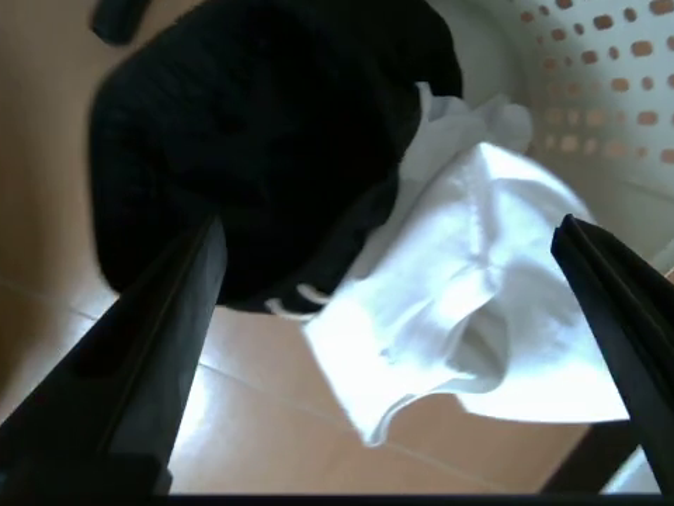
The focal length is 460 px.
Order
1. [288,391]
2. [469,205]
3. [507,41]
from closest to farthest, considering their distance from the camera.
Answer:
[469,205]
[507,41]
[288,391]

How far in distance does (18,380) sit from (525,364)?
0.649 meters

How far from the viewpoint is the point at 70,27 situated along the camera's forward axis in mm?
530

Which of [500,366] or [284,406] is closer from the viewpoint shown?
[500,366]

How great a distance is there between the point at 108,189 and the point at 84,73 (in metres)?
0.348

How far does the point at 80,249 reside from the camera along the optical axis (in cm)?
59.5

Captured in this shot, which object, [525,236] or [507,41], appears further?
[507,41]

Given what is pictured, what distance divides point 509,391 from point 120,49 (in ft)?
1.808

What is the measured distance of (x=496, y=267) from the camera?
11.49 inches

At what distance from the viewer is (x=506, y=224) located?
0.303m

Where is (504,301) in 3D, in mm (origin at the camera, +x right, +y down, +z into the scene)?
(115, 33, 303)

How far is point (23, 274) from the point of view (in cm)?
59.2

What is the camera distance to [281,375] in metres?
0.679

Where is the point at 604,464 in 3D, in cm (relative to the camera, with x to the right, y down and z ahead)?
(49.9, 39.4, 80.9)

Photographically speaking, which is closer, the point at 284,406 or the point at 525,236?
the point at 525,236

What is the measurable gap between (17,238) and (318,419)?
48.0 cm

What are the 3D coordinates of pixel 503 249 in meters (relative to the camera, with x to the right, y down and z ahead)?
(0.112, -0.002, 0.298)

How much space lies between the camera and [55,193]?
0.574m

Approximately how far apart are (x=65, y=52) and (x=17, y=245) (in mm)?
242

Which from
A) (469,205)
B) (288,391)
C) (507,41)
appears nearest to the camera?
(469,205)

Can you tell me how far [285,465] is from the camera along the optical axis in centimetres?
72.0

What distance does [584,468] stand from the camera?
0.824m
